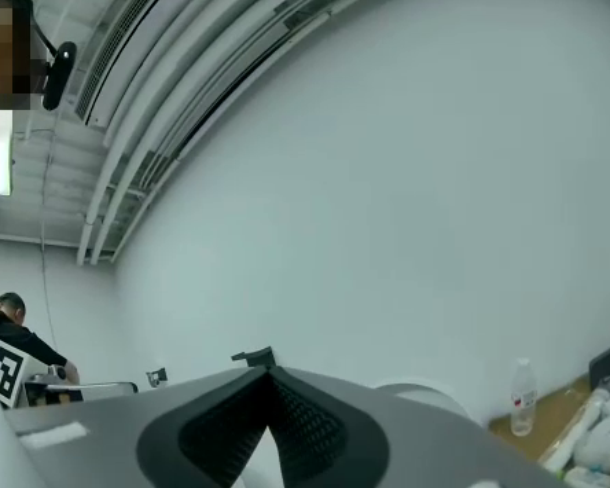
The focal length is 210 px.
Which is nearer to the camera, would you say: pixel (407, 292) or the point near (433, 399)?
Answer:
the point near (433, 399)
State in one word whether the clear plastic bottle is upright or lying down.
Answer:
Upright
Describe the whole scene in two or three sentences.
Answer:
A wide-angle view shows a room with a large, plain pale wall and white pipes running along the ceiling. Dark gripper parts fill the bottom centre, with a clear plastic bottle on a brown surface to the right. At the far left, a dark-haired person in a black top is leaning over some equipment near a black-and-white square marker.
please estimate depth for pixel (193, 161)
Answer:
1.322 m
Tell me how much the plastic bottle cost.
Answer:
Can't tell from the photo.
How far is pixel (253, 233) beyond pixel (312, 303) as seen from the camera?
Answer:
0.196 m
